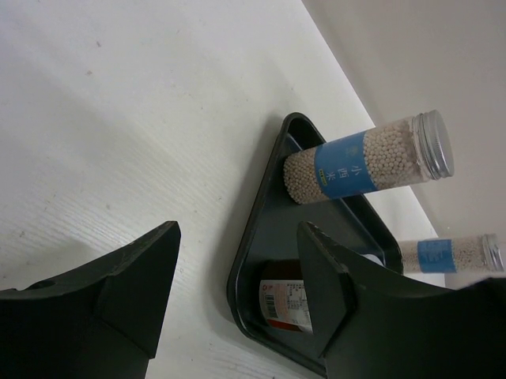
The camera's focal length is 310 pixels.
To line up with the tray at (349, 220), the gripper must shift right.
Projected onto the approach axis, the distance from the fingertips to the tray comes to 16.6 centimetres.
